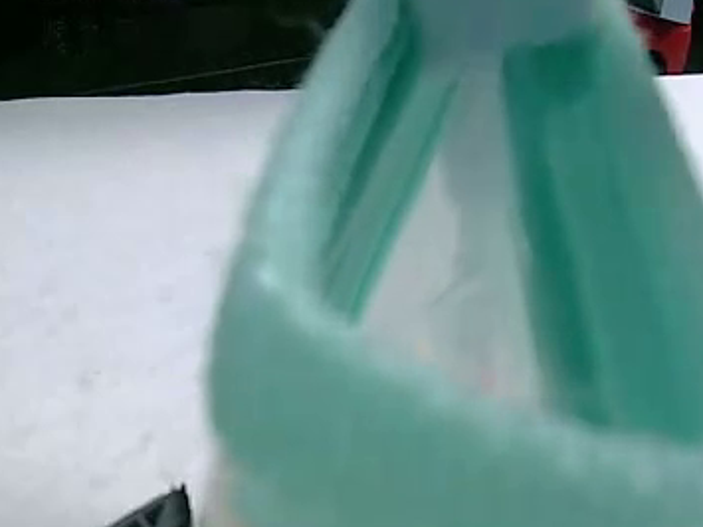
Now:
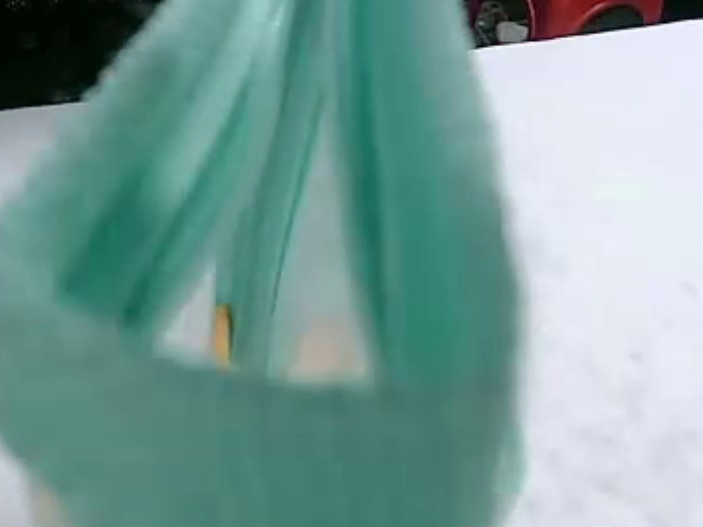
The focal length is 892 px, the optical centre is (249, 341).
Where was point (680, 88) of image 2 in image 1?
out of view
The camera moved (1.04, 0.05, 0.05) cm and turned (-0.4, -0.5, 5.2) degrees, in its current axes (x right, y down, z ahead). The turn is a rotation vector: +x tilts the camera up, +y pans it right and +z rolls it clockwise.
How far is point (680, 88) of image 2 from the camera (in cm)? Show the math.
In image 1: out of view, so can't triangulate
Estimated depth ≈ 51.0 cm
